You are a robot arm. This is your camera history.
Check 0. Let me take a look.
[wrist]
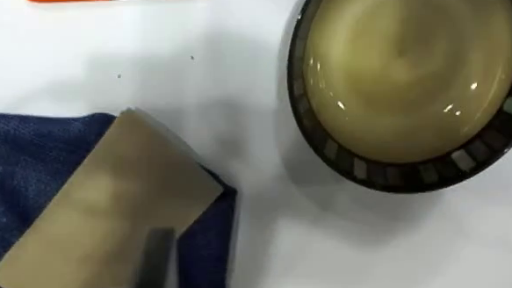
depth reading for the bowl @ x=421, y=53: 52.4 centimeters
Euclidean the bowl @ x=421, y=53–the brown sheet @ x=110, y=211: 27.8 centimeters
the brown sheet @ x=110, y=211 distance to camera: 50.6 centimeters
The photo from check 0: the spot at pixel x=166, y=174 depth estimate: 52.1 centimeters
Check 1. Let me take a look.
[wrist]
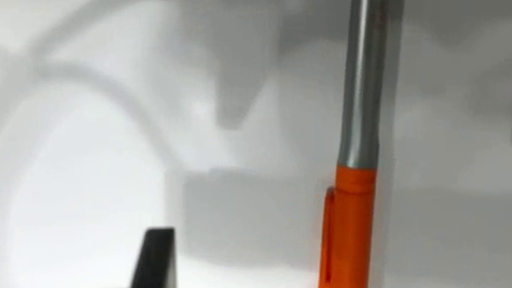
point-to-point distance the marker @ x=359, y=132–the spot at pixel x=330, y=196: 2.3 centimeters
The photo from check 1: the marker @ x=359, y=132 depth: 20.3 centimeters
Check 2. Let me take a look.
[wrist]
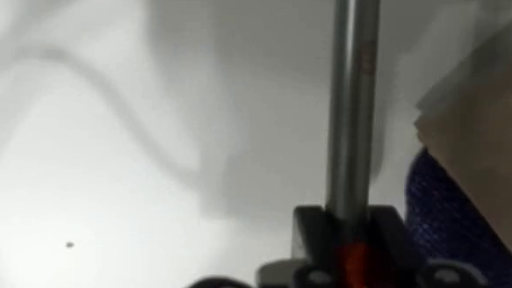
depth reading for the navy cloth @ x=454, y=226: 25.4 centimeters
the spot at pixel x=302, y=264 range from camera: 13.7 centimeters
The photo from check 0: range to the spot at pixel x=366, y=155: 51.6 centimeters
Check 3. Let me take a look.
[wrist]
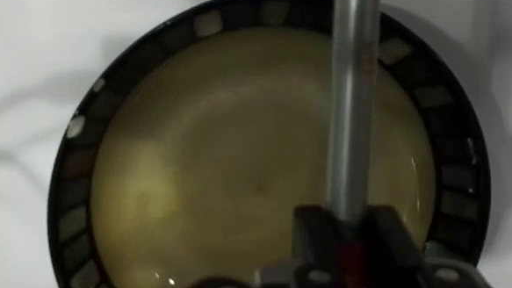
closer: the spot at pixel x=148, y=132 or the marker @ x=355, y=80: the marker @ x=355, y=80
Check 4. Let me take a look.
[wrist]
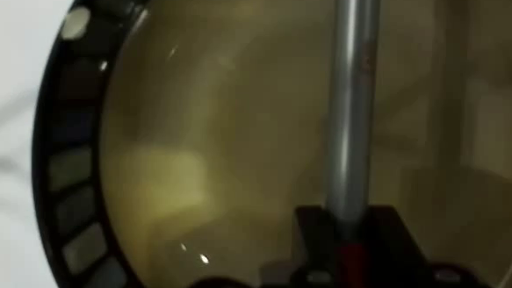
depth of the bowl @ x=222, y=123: 23.9 centimeters
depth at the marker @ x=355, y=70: 17.2 centimeters
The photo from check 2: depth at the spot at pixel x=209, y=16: 23.5 centimeters
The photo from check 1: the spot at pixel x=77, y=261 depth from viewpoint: 22.0 centimeters
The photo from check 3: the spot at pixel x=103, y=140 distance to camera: 28.6 centimeters
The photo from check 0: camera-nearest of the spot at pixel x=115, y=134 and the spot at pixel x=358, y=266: the spot at pixel x=115, y=134
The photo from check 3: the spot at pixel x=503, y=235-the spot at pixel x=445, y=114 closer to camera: the spot at pixel x=445, y=114
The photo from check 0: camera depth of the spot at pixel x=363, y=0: 50.4 centimeters
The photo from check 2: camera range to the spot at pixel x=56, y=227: 25.4 centimeters
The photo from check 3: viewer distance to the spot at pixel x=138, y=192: 31.7 centimeters
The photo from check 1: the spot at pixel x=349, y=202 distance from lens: 20.4 centimeters
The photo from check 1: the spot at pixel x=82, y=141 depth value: 21.0 centimeters
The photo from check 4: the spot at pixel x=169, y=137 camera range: 23.4 centimeters
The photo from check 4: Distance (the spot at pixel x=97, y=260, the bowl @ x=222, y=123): 6.8 centimeters
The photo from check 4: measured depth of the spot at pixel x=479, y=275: 24.3 centimeters
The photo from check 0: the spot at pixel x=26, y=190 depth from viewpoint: 51.1 centimeters
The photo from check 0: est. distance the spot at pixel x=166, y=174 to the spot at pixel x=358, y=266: 19.8 centimeters
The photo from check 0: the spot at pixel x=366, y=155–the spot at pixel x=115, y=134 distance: 19.9 centimeters
